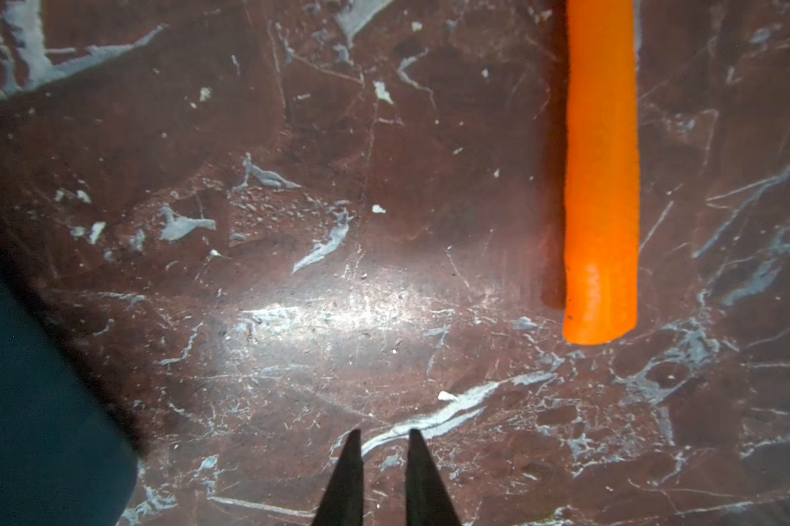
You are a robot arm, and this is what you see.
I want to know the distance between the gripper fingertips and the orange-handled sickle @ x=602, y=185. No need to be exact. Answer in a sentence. The gap between the jaw tips and the orange-handled sickle @ x=602, y=185 is about 11 cm.
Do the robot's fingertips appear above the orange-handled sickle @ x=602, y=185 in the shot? No.
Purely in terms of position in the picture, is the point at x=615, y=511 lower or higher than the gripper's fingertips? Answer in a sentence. In the picture, the point at x=615, y=511 appears lower than the gripper's fingertips.
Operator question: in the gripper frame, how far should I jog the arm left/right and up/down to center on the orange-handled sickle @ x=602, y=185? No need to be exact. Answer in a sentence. To line the gripper up with the orange-handled sickle @ x=602, y=185 in its own frame, it should move 8 cm to the right and 6 cm up.
